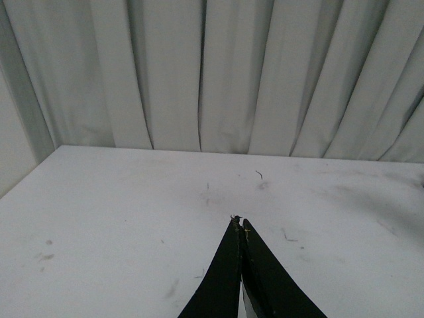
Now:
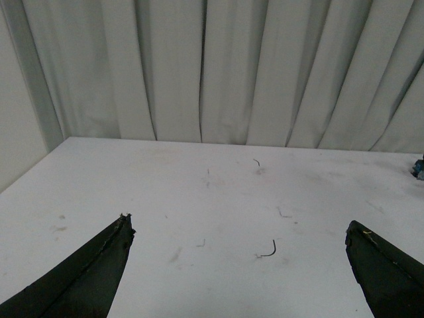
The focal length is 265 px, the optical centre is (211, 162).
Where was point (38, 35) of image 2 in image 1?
[21, 38]
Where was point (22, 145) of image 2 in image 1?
[8, 158]
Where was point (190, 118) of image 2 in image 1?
[188, 126]
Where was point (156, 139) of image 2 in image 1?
[153, 148]
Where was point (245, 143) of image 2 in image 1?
[247, 152]
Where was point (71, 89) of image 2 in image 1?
[60, 96]
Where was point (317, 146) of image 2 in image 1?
[322, 156]
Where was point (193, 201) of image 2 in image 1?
[192, 221]
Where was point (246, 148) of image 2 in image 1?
[248, 158]
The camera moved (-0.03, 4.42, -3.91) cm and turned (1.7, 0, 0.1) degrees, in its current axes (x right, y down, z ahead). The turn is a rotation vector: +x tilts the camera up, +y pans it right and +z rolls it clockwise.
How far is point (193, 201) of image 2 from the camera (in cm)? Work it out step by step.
Match in image 1: (192, 221)
Lens distortion: small
Without the rotation = (192, 221) rotated by (-1.7, 0, -0.1) degrees = (192, 229)
Disparity in y = 229 - 201 = 28 px
Pixels from centre = 229 - 162 = 67 px
Depth = (focal length * move down - pixels from centre * move ahead) / disparity = (265 * 4.42 - 67 * (-3.91)) / 28 = (1171.3 - (-261.97)) / 28 = 1433.27 / 28 = 51.2 cm
